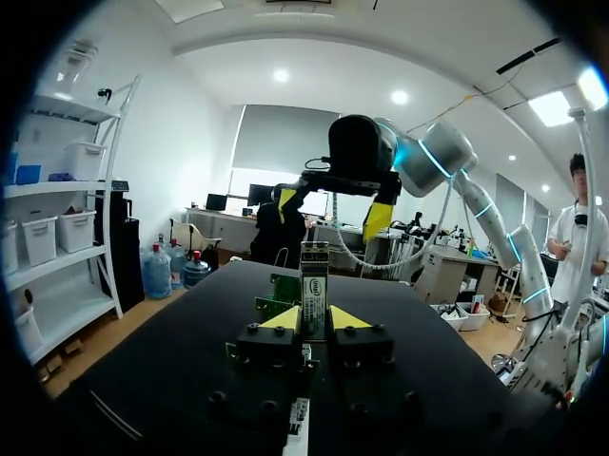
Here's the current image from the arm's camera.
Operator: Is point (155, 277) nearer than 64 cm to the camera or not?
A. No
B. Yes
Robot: A
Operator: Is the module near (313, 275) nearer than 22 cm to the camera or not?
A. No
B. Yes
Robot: B
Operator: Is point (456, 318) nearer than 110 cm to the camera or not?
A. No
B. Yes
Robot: A
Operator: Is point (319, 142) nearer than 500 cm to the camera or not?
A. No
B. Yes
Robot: B
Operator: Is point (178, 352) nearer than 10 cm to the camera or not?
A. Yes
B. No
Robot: B
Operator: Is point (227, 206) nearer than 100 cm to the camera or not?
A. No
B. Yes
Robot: A
